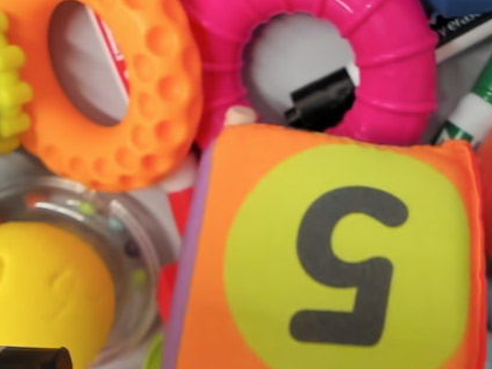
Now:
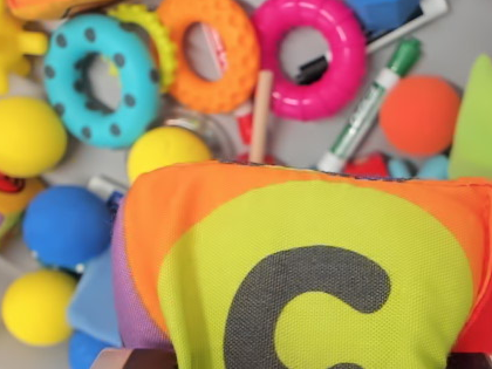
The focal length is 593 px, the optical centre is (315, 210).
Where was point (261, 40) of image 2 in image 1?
[203, 42]
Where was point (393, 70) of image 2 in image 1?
[486, 99]
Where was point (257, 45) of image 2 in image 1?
[192, 51]
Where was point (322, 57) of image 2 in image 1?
[341, 75]
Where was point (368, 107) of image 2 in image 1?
hidden
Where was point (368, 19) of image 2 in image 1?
out of view
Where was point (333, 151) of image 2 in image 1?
hidden
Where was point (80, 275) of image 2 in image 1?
out of view
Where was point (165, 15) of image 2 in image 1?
out of view
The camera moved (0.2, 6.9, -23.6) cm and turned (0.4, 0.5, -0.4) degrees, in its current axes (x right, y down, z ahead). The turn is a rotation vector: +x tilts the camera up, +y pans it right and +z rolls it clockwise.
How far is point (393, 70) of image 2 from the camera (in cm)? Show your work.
Same point in image 1: (486, 99)
Lens distortion: small
With the camera's turn undone = (486, 99) rotated by (-0.4, -0.5, 0.4) degrees = (481, 105)
Shift in x = 481 − 393 = 88 px
Pixels from centre = 481 − 315 = 166 px
Depth = (focal length × move right − pixels from centre × move ahead) ÷ shift = (593 × 0.2 − 166 × (-23.6)) ÷ 88 = (118.6 − (-3917.6)) ÷ 88 = 4036.2 ÷ 88 = 45.9 cm
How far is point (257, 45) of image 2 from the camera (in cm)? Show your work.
Same point in image 1: (192, 51)
Lens distortion: small
With the camera's turn undone = (192, 51) rotated by (-0.4, -0.5, 0.4) degrees = (188, 54)
Shift in x = 188 − 257 = -69 px
Pixels from centre = 188 − 315 = -127 px
Depth = (focal length × move right − pixels from centre × move ahead) ÷ shift = (593 × 0.2 − (-127) × (-23.6)) ÷ (-69) = (118.6 − 2997.2) ÷ (-69) = -2878.6 ÷ (-69) = 41.7 cm
